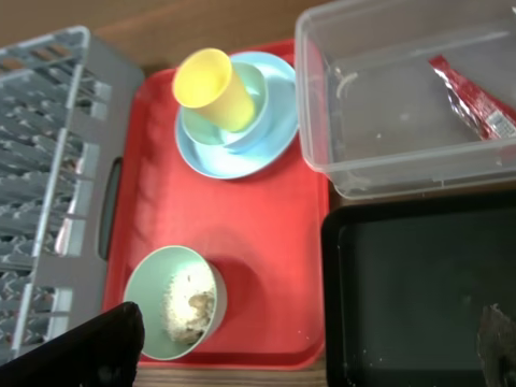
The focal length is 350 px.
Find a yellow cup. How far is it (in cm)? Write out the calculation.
Location: (209, 89)
Endpoints: (202, 116), (231, 64)
Size in pixels = sqrt((231 - 202)^2 + (116 - 64)^2) = 60 px
True size: about 6.5 cm
Depth = focal length * true size / size in pixels = 350 * 6.5 / 60 = 37.9 cm
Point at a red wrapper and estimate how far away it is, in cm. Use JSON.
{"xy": [498, 123], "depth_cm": 35.9}
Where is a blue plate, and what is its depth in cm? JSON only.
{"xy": [213, 161], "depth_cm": 46.0}
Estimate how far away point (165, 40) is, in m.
0.574
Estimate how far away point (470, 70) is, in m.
0.396
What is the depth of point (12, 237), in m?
0.527
